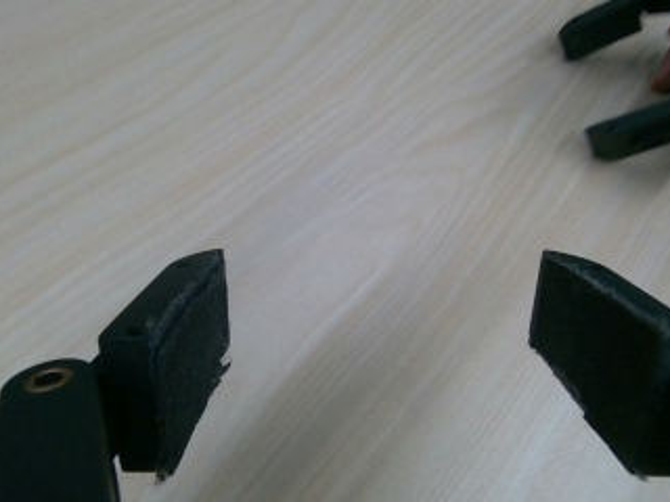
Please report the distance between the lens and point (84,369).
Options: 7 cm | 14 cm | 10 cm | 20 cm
7 cm
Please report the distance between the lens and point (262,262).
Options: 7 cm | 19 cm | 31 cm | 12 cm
19 cm
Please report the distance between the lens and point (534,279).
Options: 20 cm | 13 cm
20 cm
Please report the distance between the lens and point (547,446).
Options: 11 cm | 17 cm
17 cm
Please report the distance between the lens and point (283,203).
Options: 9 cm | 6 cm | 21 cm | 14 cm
21 cm
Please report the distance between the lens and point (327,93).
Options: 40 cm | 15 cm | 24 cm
24 cm
